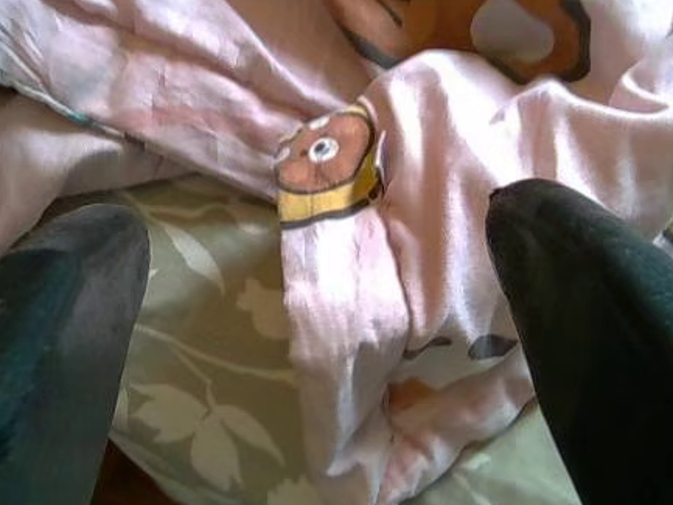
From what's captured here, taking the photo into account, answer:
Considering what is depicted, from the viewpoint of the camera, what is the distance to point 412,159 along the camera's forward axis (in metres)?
0.258

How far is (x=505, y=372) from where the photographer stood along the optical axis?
30.5cm

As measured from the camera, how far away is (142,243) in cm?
10.2

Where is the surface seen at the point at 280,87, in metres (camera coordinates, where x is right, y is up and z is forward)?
(-0.031, 0.087, 0.320)

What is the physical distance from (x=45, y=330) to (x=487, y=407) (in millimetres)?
273

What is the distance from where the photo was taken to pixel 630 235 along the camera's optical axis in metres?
0.076

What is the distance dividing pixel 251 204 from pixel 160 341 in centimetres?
9.2

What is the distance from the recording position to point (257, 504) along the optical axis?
0.355 metres

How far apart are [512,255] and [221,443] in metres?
0.295

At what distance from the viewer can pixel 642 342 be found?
0.216 ft

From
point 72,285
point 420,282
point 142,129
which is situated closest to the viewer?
point 72,285

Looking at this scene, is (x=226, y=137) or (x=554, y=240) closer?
(x=554, y=240)

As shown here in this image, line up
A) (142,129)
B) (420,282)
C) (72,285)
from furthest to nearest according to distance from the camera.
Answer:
(142,129) > (420,282) > (72,285)

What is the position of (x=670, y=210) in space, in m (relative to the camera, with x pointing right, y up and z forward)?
(0.134, 0.017, 0.254)

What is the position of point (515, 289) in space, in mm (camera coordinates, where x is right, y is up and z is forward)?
(28, -6, 100)

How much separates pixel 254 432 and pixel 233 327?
0.198ft

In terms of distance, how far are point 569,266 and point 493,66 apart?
23.8cm

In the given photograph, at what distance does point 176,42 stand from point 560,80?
0.194 m

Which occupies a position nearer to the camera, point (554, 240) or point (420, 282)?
point (554, 240)

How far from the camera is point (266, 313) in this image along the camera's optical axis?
1.098ft

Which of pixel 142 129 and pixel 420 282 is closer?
pixel 420 282

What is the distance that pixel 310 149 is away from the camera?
0.927ft

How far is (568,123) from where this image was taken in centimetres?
25.3
